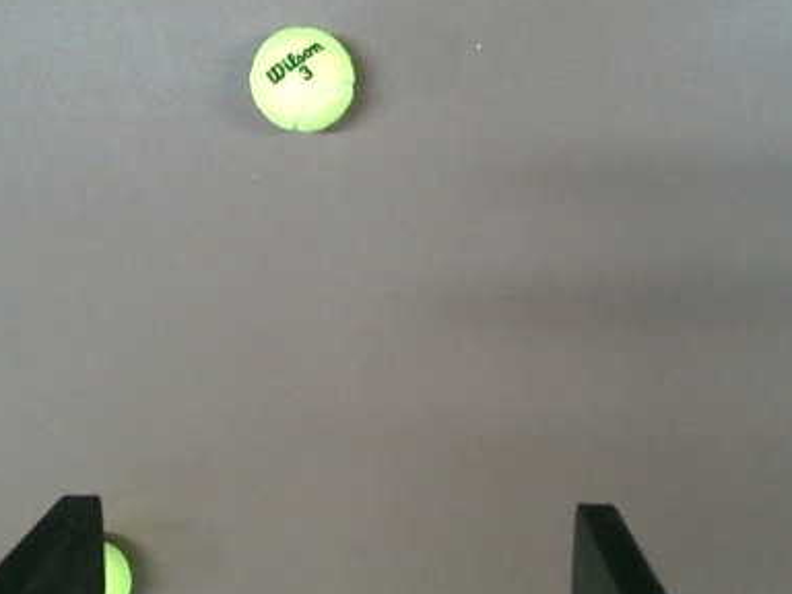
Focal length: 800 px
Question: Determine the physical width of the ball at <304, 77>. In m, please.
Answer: Approximately 0.067 meters

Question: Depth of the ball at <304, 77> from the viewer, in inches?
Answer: Approximately 20.1 inches

